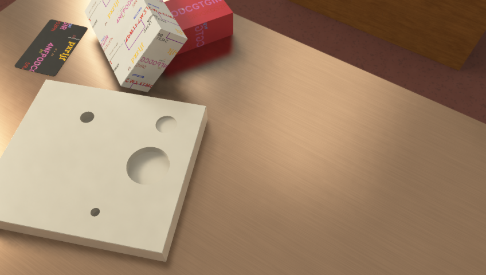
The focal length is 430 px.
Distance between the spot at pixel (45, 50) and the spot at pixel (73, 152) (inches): 7.0 in
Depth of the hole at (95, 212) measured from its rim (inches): 0.3 in
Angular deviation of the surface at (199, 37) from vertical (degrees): 0 degrees
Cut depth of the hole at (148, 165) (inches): 0.4 in
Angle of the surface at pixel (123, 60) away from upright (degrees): 44 degrees
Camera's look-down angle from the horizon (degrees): 57 degrees
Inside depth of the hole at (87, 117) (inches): 0.4 in
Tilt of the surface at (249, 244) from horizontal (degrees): 0 degrees
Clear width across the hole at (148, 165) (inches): 1.6 in
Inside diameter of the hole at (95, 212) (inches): 0.3 in
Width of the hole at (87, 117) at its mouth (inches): 0.6 in
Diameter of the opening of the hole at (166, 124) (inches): 0.9 in
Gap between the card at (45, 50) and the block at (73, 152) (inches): 1.0 in
